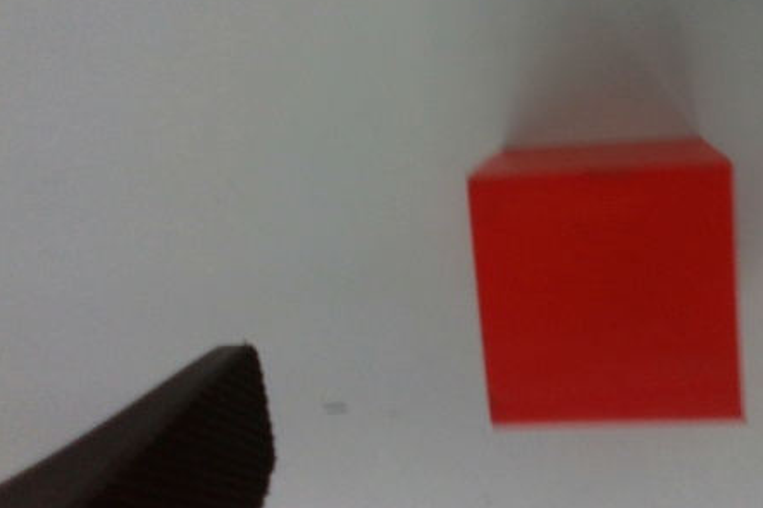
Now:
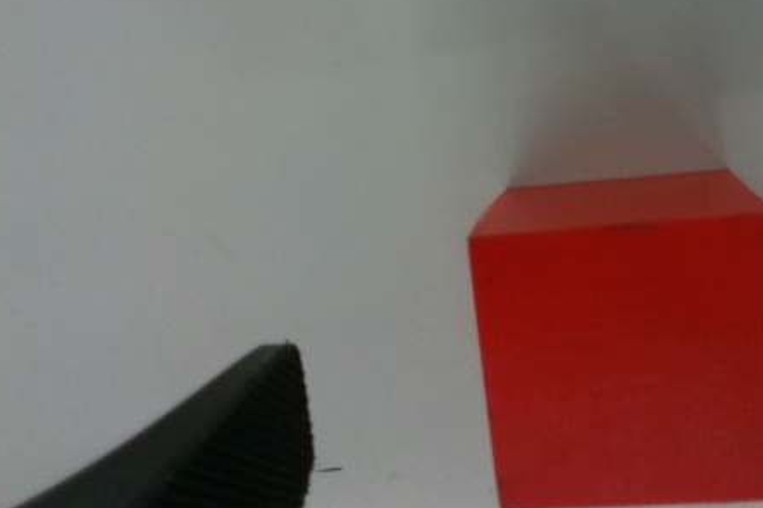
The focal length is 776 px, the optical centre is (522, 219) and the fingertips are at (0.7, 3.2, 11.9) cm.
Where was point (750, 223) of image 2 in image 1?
[711, 171]
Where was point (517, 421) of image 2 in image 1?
[507, 346]
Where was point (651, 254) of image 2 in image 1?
[624, 199]
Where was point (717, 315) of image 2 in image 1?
[681, 256]
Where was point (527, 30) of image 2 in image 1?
[523, 3]
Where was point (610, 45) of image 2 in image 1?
[595, 20]
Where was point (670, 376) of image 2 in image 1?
[642, 310]
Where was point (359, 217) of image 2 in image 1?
[367, 172]
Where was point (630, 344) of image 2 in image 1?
[607, 281]
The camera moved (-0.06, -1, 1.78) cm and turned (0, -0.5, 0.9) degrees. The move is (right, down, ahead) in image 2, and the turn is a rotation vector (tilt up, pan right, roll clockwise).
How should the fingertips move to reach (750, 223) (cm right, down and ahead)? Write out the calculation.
In image 1: (711, 171)
Lens distortion: small
Corrected for the turn = (711, 171) rotated by (0, 0.5, -0.9) degrees = (717, 168)
Shift in y = 168 − 223 = -55 px
Pixels from centre = 168 − 219 = -51 px
Depth = (focal length × move down − pixels from centre × move ahead) ÷ shift = (776 × (-1) − (-51) × 1.78) ÷ (-55) = (-776 − (-90.78)) ÷ (-55) = -685.22 ÷ (-55) = 12.5 cm
Right of the camera = (x − centre x) × depth ÷ focal length = (750 − 522) × 12.5 ÷ 776 = 3.7 cm
Down from the camera = (y − centre y) × depth ÷ focal length = (223 − 219) × 12.5 ÷ 776 = 0.1 cm
From the fingertips = (right, down, depth) − fingertips = (3.7, 0.1, 12.5) − (0.7, 3.2, 11.9) = (3.0, -3.1, 0.6) cm
Is that point where the fingertips would close? no
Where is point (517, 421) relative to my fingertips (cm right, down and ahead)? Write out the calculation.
In image 1: (507, 346)
Lens distortion: small
Corrected for the turn = (507, 346) rotated by (0, 0.5, -0.9) degrees = (516, 346)
Shift in y = 346 − 421 = -75 px
Pixels from centre = 346 − 219 = 127 px
Depth = (focal length × move down − pixels from centre × move ahead) ÷ shift = (776 × (-1) − 127 × 1.78) ÷ (-75) = (-776 − 226.06) ÷ (-75) = -1002.06 ÷ (-75) = 13.4 cm
Right of the camera = (x − centre x) × depth ÷ focal length = (517 − 522) × 13.4 ÷ 776 = -0.1 cm
Down from the camera = (y − centre y) × depth ÷ focal length = (421 − 219) × 13.4 ÷ 776 = 3.5 cm
From the fingertips = (right, down, depth) − fingertips = (-0.1, 3.5, 13.4) − (0.7, 3.2, 11.9) = (-0.8, 0.3, 1.5) cm
Is that point where the fingertips would close? maybe
